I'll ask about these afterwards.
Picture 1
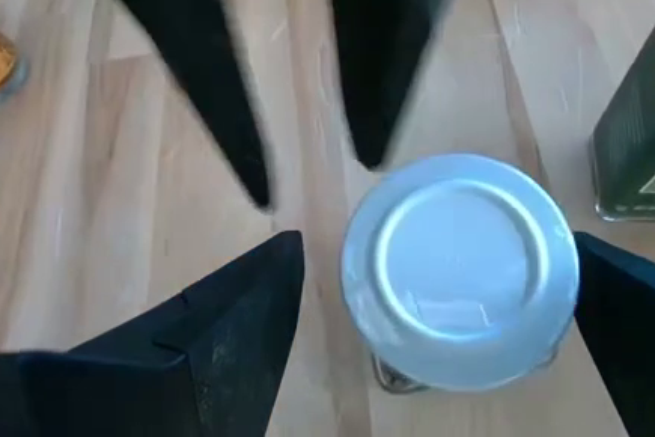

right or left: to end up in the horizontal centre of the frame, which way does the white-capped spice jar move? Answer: Left.
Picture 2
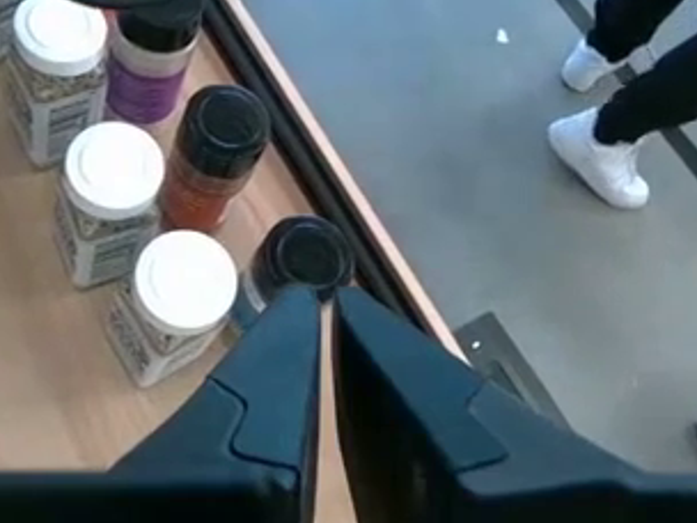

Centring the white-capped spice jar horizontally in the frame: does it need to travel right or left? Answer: Right.
